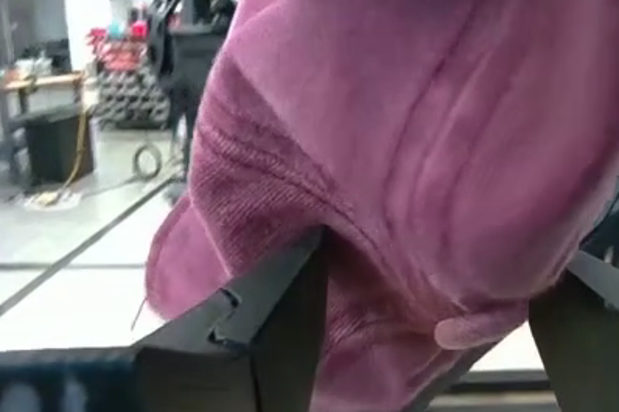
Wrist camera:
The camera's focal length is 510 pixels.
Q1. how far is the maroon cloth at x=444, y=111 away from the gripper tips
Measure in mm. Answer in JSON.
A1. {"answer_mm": 37}

